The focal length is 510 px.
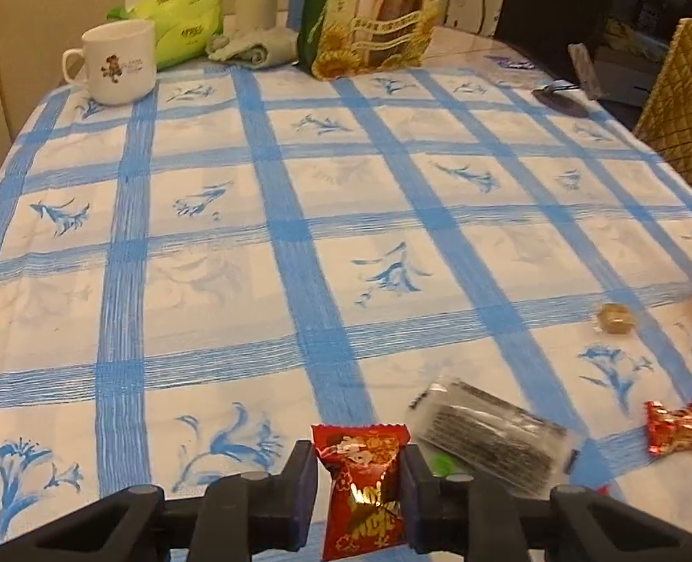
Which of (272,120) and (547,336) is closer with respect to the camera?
(547,336)

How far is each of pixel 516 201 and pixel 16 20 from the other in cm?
131.2

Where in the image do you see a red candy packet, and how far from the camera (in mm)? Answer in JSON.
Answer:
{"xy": [361, 491], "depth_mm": 132}

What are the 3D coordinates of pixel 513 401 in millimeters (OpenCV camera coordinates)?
(96, 68, 276)

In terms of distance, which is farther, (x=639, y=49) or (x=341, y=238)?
(x=639, y=49)

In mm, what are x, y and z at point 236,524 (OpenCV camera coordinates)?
(-19, 40, 77)

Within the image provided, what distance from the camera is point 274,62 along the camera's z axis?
23.65 inches

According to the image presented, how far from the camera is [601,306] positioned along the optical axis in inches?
13.63

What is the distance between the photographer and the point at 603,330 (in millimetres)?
328

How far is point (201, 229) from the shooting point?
36.3 cm

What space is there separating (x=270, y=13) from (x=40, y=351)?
0.660m

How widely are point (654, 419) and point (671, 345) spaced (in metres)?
0.093

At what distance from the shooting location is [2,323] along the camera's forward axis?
0.917 feet

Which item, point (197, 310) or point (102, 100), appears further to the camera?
point (102, 100)

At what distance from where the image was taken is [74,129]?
472 millimetres

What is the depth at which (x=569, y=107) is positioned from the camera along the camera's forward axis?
657 millimetres

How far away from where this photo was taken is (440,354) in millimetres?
297

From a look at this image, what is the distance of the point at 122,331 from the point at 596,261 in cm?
35.9
